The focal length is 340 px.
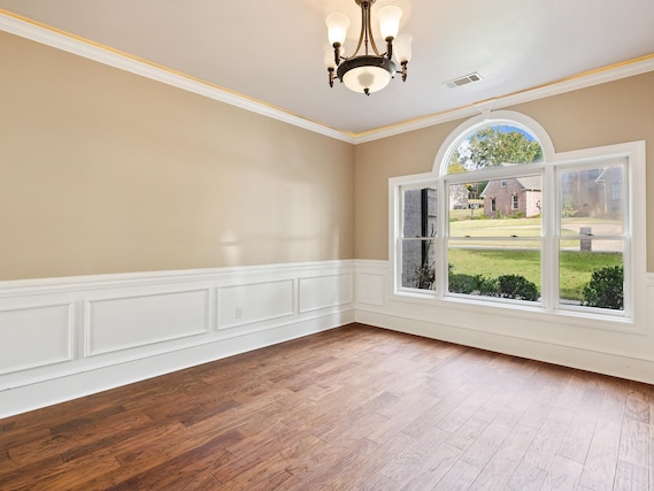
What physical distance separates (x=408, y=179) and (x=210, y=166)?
100 inches

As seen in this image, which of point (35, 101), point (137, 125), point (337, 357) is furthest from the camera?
point (337, 357)

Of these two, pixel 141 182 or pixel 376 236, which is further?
pixel 376 236

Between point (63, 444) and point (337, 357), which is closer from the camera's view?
point (63, 444)

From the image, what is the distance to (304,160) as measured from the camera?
180 inches

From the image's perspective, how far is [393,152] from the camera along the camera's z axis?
4.83 metres

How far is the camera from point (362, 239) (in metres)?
5.22

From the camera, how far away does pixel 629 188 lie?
3.13 meters

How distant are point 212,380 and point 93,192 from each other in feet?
6.25

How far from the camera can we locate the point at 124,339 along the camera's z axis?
3.04m

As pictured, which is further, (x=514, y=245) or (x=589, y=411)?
(x=514, y=245)

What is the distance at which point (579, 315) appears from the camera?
11.0 feet

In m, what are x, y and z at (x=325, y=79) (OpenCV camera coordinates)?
(-0.01, -1.65, 3.41)

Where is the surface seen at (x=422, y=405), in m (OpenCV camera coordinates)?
(0.74, 1.24, 2.63)

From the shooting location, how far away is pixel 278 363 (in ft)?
11.6

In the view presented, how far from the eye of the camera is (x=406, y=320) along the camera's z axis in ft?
15.3

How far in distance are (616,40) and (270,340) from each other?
434cm

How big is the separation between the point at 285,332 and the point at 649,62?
451 centimetres

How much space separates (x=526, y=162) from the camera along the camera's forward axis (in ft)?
12.3

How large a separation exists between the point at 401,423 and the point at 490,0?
9.63 feet

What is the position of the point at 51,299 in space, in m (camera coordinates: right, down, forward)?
(-2.12, 0.41, 2.69)

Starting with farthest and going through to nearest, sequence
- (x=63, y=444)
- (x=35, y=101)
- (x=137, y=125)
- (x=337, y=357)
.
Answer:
(x=337, y=357)
(x=137, y=125)
(x=35, y=101)
(x=63, y=444)

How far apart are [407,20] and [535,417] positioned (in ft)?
9.91
